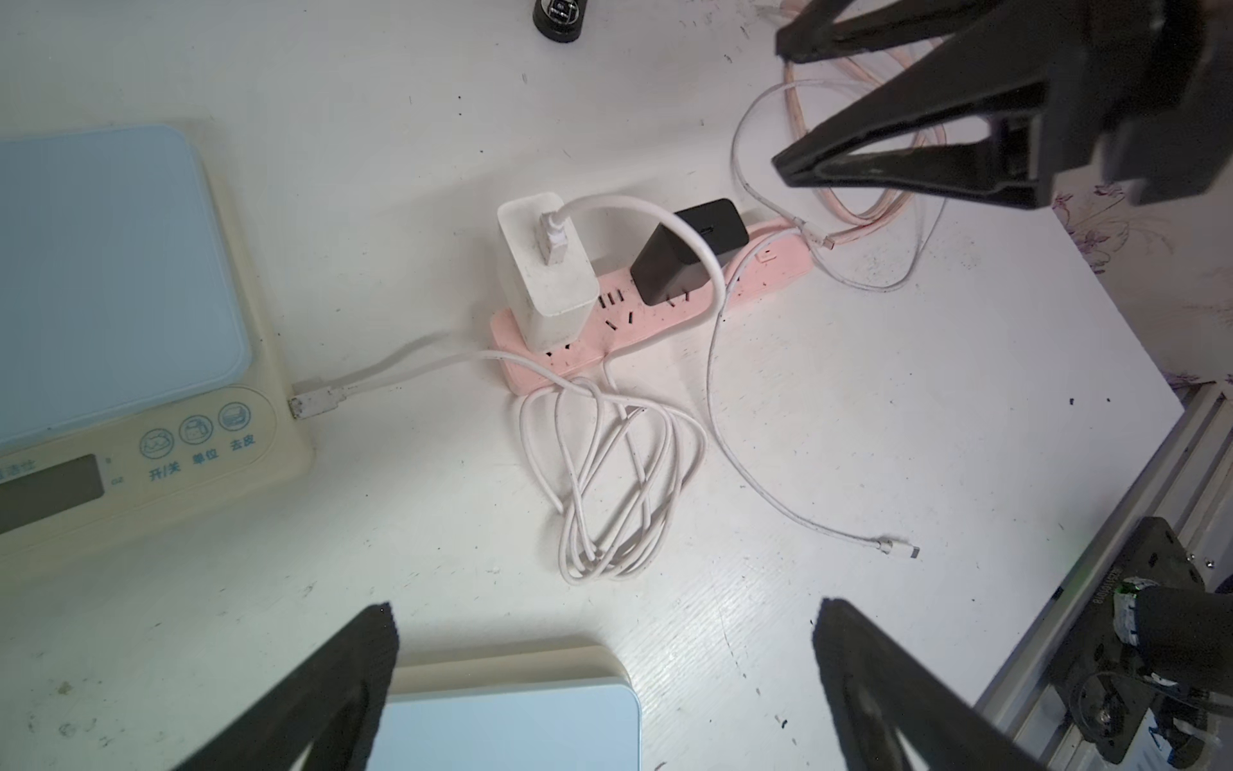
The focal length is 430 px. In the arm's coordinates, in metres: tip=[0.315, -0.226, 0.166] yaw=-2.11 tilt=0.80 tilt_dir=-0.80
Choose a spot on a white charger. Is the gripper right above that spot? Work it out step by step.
White charger: pixel (544, 261)
Going straight down, the gripper lands at: (535, 561)
Offset right in the image ≈ -0.011 m (measured parallel to the ground, though from here the point appears right of the landing spot)
Offset up in the image ≈ 0.124 m
Image right, in the arm's axes = (cos(yaw), sin(yaw)) = (cos(-2.11), sin(-2.11)) = (-0.513, -0.858)
Image up, in the arm's axes = (-sin(yaw), cos(yaw)) = (0.858, -0.513)
Move = offset right × image right + offset up × image up = -0.011 × (-0.513, -0.858) + 0.124 × (0.858, -0.513) = (0.112, -0.054) m
Target = tip + move = (0.315, -0.226) + (0.112, -0.054) = (0.427, -0.280) m
Distance to move = √(0.112² + (-0.054)²) = 0.124 m
Lined up (within 0.02 m)? 0.124 ≥ 0.02, so no
